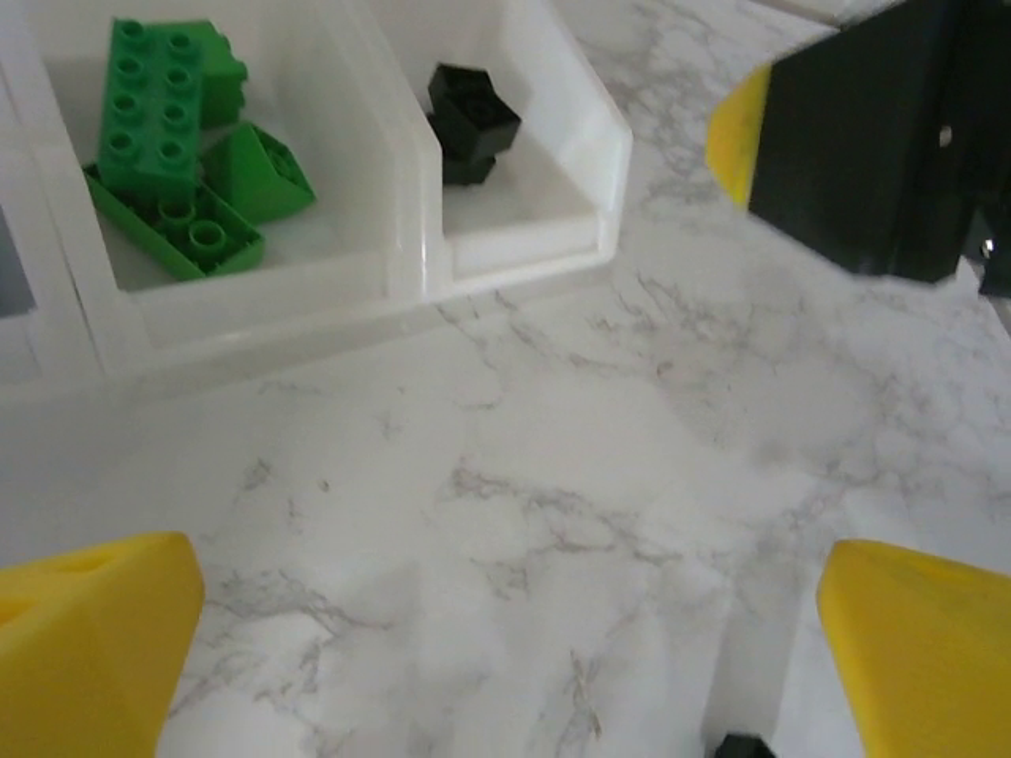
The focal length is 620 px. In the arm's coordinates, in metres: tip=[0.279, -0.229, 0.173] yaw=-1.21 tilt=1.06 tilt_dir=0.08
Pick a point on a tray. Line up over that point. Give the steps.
Tray: at (413, 206)
Going straight down, the gripper lands at: (318, 639)
Offset right in the picture ≈ 0.002 m
Offset up in the picture ≈ 0.154 m
Picture right, in the arm's axes = (cos(yaw), sin(yaw)) = (cos(-1.21), sin(-1.21)) = (0.353, -0.936)
Picture up, in the arm's axes = (-sin(yaw), cos(yaw)) = (0.936, 0.353)
Move = offset right × picture right + offset up × picture up = 0.002 × (0.353, -0.936) + 0.154 × (0.936, 0.353) = (0.145, 0.052) m
Goal = tip + move = (0.279, -0.229) + (0.145, 0.052) = (0.424, -0.177) m
Length of the move = √(0.145² + 0.052²) = 0.154 m
Lined up before the move (within 0.02 m)? 0.154 ≥ 0.02, so no
